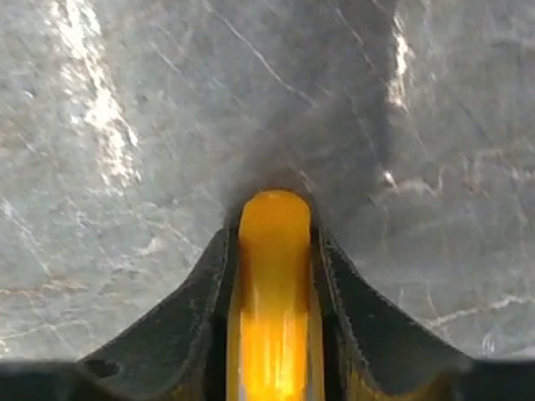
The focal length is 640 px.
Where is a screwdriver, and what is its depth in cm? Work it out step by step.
Pixel: (277, 218)
Edges: (242, 372), (306, 372)
Size in the image = 306 − 242 = 64 px
Actual size ≈ 1.5 cm
Distance = focal length × actual size / size in the image = 640 × 1.5 / 64 = 15.0 cm
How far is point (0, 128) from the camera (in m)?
0.138
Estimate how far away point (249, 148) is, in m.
0.140
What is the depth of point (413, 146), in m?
0.139
